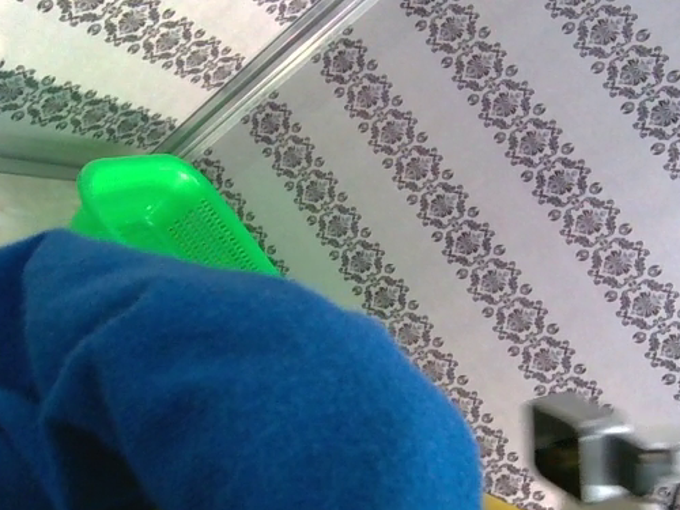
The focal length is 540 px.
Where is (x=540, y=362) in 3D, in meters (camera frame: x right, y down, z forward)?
(0.256, 0.137, 0.678)

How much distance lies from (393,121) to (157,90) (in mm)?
308

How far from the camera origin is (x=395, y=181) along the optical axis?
28.59 inches

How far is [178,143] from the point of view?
0.792 meters

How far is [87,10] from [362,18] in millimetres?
352

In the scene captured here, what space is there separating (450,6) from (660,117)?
0.286 metres

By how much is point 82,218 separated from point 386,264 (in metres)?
0.386

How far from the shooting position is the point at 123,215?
2.187 feet

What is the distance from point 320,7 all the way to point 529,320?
0.491 metres

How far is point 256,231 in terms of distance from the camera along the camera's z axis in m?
0.795

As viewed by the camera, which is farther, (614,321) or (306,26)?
(306,26)

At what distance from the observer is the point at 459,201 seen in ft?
2.298

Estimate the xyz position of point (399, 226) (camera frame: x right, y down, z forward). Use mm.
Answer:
(80, -38, 728)

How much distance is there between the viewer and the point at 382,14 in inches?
28.21

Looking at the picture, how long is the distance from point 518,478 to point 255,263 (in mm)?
455

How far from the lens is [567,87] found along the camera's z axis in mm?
652

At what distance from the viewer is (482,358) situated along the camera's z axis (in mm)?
701

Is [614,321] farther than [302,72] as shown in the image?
No

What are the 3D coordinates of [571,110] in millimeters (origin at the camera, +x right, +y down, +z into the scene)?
(280, -173, 652)

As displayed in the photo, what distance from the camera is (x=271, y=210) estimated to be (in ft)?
2.577

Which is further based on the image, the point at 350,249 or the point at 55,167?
the point at 350,249
